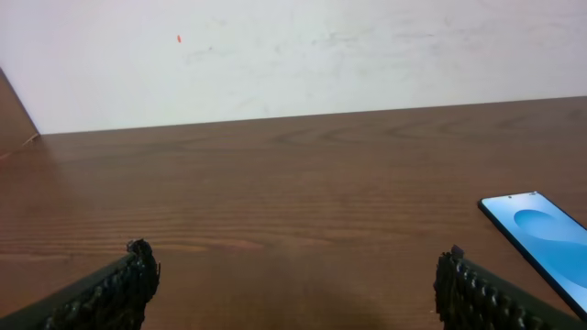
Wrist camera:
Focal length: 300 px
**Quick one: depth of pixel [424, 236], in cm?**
31.8

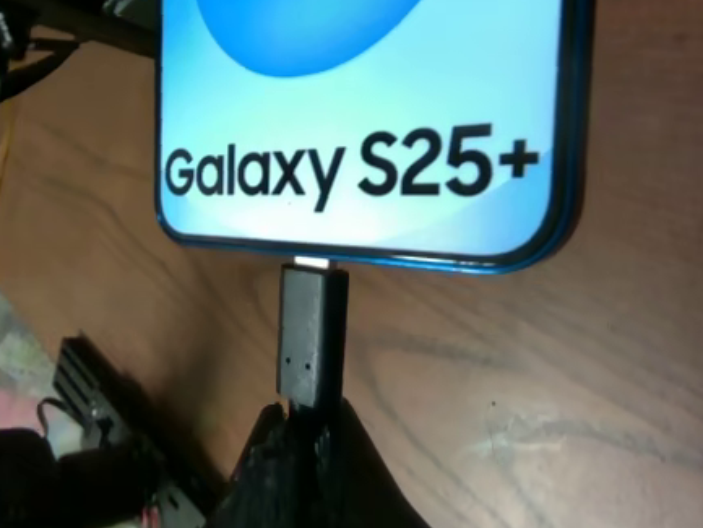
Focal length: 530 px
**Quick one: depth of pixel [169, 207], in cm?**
9.5

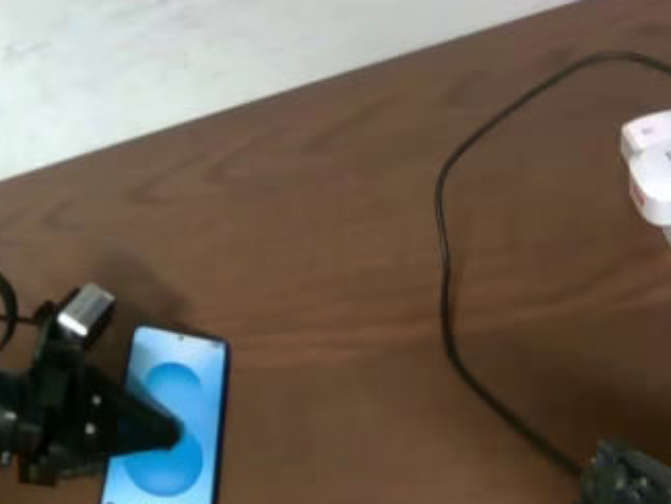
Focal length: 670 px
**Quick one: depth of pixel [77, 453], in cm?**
40.2

